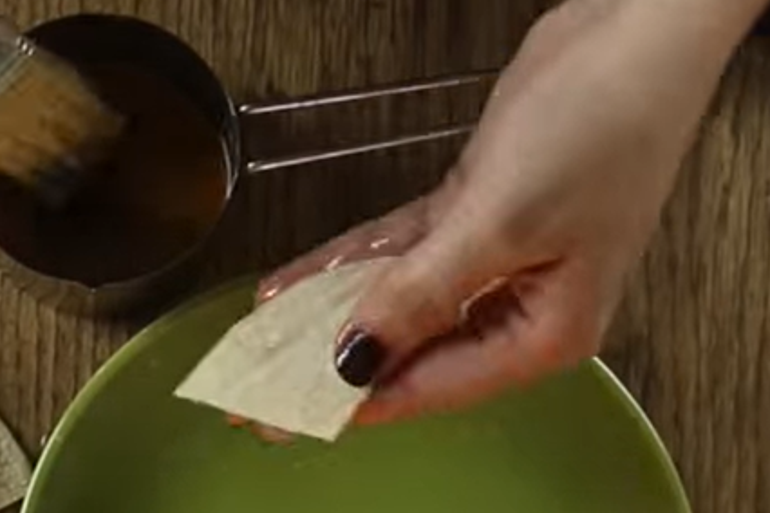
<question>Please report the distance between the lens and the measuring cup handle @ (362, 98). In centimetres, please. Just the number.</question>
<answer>91.4</answer>
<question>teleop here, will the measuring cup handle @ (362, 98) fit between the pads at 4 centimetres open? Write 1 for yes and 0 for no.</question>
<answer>1</answer>
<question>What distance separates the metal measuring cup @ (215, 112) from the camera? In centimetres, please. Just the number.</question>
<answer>89.5</answer>
